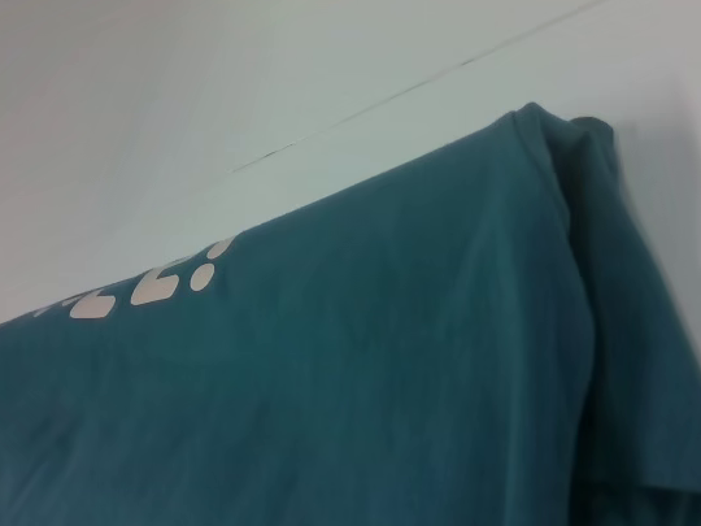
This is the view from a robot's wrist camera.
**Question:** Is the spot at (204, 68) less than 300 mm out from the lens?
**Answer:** no

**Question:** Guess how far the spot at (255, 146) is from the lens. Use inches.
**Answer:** Maybe 16.4 in.

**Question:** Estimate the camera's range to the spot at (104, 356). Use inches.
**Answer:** It's roughly 13.5 in from the lens.

